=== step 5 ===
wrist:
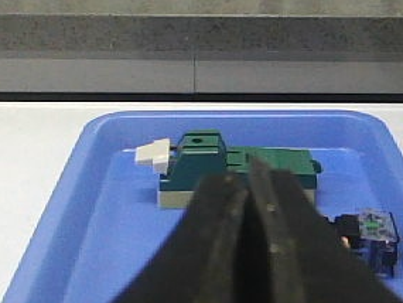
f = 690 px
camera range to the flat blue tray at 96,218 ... 53.3 cm
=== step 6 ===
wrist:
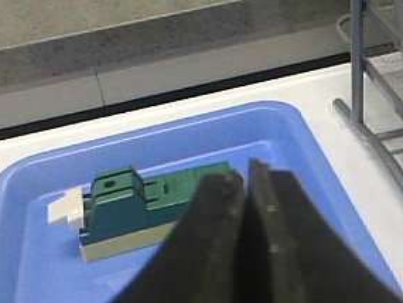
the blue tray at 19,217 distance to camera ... 58.3 cm
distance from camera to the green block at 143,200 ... 51.9 cm
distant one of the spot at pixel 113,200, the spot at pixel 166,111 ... The spot at pixel 166,111
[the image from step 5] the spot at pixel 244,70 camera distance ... 72.8 cm
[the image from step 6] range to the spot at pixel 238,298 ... 10.1 cm
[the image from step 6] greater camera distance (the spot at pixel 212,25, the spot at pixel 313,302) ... The spot at pixel 212,25
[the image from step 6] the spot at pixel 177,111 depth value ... 70.2 cm
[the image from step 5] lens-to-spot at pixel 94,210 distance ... 54.1 cm
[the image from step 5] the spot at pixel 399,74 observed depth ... 72.2 cm
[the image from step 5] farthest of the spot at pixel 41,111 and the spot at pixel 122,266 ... The spot at pixel 41,111
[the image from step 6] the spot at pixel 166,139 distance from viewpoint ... 61.3 cm
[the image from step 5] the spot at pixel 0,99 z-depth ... 75.4 cm
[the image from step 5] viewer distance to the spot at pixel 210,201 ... 11.0 cm
